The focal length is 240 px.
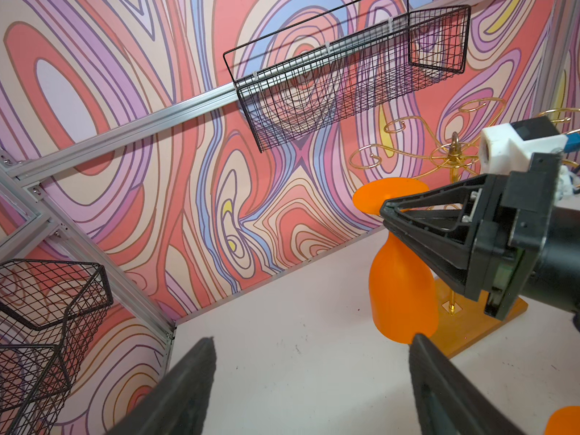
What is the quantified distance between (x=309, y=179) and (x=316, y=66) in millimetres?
244

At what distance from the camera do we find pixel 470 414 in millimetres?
59

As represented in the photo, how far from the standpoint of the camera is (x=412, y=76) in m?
0.557

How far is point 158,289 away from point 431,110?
0.850 metres

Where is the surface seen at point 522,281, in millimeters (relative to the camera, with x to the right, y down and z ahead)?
(136, 35, 133)

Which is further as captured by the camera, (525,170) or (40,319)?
(40,319)

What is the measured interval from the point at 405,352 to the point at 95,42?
74.5 centimetres

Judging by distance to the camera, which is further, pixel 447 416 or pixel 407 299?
pixel 407 299

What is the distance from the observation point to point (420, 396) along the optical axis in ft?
0.277

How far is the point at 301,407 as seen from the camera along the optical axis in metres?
0.441

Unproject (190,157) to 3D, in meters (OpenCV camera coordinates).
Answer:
(-0.215, -0.123, 0.546)

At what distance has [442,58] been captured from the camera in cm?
55.1

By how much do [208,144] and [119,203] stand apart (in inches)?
9.01

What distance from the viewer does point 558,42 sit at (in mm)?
556

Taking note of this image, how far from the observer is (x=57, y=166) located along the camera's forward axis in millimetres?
463

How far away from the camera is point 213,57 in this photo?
475 millimetres

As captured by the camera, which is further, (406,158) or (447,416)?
(406,158)

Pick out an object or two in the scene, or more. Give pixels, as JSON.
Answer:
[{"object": "hanging wine glass", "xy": [401, 294]}, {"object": "wine glass rack", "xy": [484, 326]}]
